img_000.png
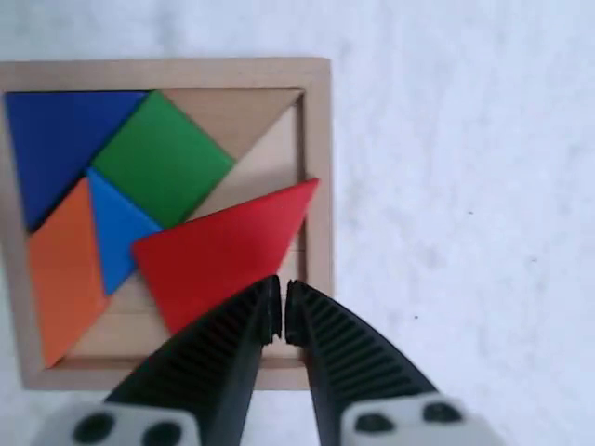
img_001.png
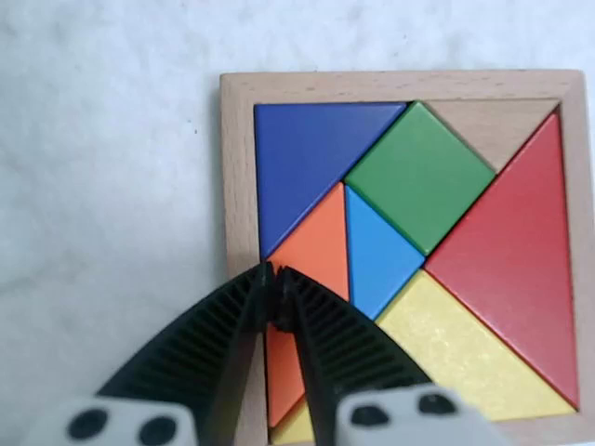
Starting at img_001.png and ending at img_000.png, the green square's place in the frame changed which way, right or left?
Left
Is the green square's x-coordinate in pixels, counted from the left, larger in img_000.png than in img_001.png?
No
